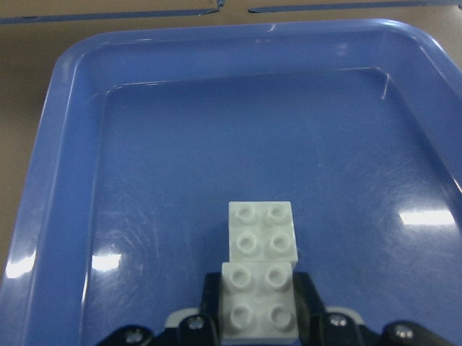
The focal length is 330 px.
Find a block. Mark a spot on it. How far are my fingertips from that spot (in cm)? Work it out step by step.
Where the fingertips would meet: at (257, 295), depth ≈ 16.0 cm
Block: at (262, 234), depth ≈ 16.1 cm
Forward = object depth - fingertip depth = 16.1 - 16.0 = 0.1 cm
Right of the fingertips ≈ 0.2 cm
Down from the fingertips ≈ -2.9 cm
Total distance = √(forward² + right² + down²) = √(0.1² + 0.2² + (-2.9)²) = 2.9 cm
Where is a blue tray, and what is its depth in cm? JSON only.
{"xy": [333, 118], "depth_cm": 23.5}
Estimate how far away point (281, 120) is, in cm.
23.3
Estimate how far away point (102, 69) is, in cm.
23.6
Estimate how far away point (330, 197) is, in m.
0.199
